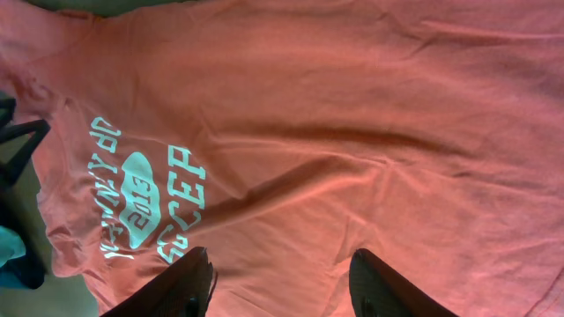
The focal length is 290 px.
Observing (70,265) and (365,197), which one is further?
(70,265)

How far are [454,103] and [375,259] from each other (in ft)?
0.538

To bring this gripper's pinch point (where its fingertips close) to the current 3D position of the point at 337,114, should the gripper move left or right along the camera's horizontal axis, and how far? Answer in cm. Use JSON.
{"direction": "right", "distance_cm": 4.7}

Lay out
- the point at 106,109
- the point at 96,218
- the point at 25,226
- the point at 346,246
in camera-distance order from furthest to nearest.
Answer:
the point at 25,226
the point at 96,218
the point at 106,109
the point at 346,246

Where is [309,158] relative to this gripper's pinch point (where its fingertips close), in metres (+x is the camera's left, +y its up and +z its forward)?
(-0.027, 0.034, 0.162)

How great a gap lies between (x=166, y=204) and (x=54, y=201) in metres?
0.249

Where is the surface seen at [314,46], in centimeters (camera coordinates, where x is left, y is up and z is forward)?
(-2.7, 8.6, 22.1)

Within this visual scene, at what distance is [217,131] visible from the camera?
0.935 ft

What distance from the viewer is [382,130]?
0.224 meters

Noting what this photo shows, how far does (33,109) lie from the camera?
0.391 meters

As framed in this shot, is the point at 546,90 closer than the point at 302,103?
Yes

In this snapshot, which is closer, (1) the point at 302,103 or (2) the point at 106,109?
(1) the point at 302,103

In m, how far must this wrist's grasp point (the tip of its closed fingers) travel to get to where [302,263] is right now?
0.225

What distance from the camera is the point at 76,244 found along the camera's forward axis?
18.90 inches

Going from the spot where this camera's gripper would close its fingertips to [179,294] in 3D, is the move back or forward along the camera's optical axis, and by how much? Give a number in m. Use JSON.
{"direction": "back", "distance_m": 0.025}

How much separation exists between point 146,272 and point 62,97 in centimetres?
26.9

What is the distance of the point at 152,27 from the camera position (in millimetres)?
271

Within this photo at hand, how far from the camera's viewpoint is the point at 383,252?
26.2cm

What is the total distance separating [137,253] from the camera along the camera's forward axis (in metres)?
0.416

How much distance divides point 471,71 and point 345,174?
0.385 ft

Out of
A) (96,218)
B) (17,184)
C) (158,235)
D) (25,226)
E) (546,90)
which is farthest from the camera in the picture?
(25,226)

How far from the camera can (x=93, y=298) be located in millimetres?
534

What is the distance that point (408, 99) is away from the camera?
8.24 inches

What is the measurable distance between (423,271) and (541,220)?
96mm

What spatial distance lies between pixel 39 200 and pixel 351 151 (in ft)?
1.726

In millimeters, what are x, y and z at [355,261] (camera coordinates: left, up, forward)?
(-25, -34, 92)

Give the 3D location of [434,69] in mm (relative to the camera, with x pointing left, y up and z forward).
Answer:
(-107, 61, 196)
